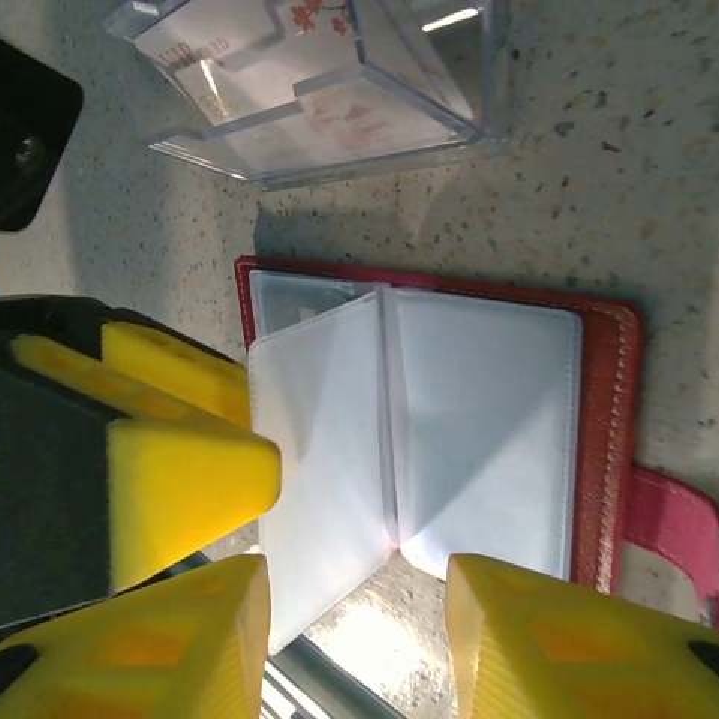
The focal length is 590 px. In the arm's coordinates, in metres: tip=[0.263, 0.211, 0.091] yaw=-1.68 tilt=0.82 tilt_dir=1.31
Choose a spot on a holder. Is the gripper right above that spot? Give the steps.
Holder: pixel (605, 450)
Going straight down, the gripper lands at: (581, 433)
Error right in the picture ≈ 0.005 m
Error up in the picture ≈ -0.002 m
Picture right, in the arm's axes = (cos(yaw), sin(yaw)) = (cos(-1.68), sin(-1.68)) = (-0.109, -0.994)
Picture up, in the arm's axes = (-sin(yaw), cos(yaw)) = (0.994, -0.109)
Move = error right · picture right + error up · picture up = 0.005 · (-0.109, -0.994) + (-0.002) · (0.994, -0.109) = (-0.003, -0.005) m
Target = tip + move = (0.263, 0.211) + (-0.003, -0.005) = (0.260, 0.206) m
Length of the move = √((-0.003)² + (-0.005)²) = 0.006 m
Lined up (within 0.02 m)? 0.006 < 0.02, so yes
